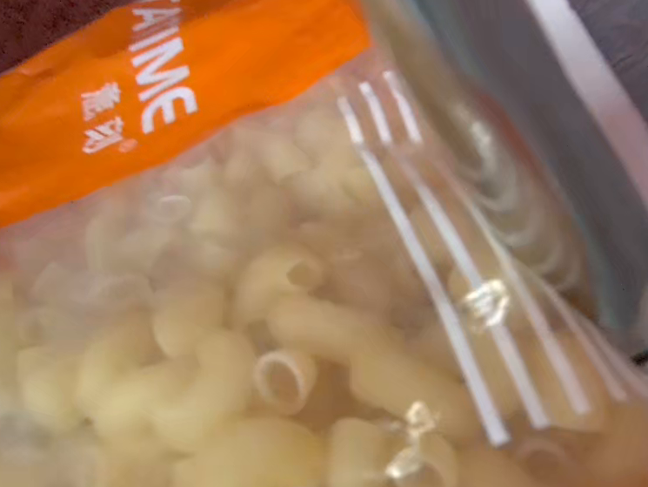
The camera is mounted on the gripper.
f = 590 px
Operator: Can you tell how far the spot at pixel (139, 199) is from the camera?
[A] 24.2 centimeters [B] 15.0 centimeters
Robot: B
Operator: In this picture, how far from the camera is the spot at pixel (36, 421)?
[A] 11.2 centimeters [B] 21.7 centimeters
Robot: A
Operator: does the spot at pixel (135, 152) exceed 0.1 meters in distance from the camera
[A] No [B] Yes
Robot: B
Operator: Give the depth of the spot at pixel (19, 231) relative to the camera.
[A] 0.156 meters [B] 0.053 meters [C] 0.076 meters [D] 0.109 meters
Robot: A
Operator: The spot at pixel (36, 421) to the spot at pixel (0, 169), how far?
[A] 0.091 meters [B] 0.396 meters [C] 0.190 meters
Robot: A
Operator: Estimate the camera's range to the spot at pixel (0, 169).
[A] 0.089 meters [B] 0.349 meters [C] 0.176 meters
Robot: C
